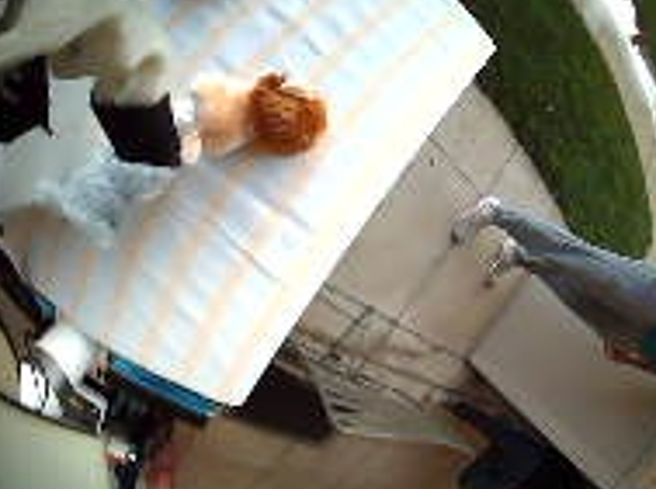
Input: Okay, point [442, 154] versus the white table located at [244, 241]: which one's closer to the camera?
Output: white table located at [244, 241]
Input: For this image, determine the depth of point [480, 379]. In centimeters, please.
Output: 157.2
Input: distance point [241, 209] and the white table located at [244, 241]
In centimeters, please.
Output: 3.7
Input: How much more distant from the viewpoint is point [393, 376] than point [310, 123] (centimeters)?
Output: 114.4
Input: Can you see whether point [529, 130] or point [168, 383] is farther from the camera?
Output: point [529, 130]
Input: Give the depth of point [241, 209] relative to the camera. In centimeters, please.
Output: 30.9
